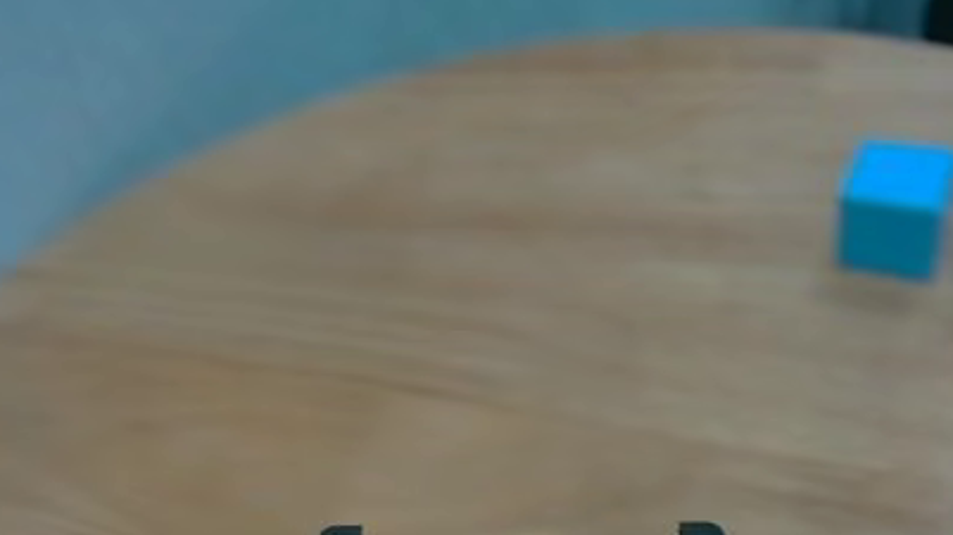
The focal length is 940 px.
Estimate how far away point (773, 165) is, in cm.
35.4
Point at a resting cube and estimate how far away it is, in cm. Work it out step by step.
Position in the image: (897, 186)
Edge pixels: (882, 271), (907, 145)
Size in the image = √((907 - 882)² + (271 - 145)²) = 128 px
Physical size ≈ 4.1 cm
Depth = focal length · physical size / size in the image = 940 · 4.1 / 128 = 30.1 cm
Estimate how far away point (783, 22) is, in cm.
107.8
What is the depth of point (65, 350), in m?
0.383
